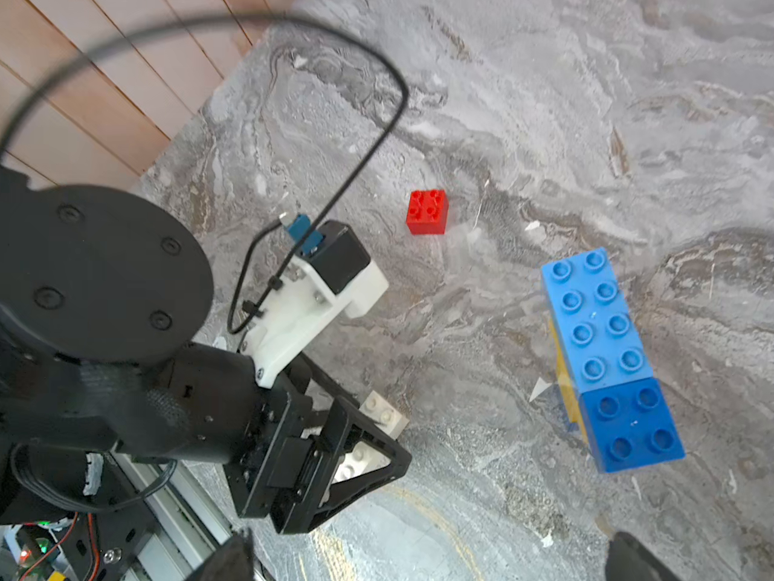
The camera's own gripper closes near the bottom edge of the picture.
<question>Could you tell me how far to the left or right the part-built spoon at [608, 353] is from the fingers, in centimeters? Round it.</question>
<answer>It comes to 8 cm to the right.</answer>
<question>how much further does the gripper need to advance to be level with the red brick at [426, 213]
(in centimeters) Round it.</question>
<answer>Close to 30 cm.</answer>
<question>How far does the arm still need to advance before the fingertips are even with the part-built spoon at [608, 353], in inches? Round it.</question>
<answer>About 4 in.</answer>
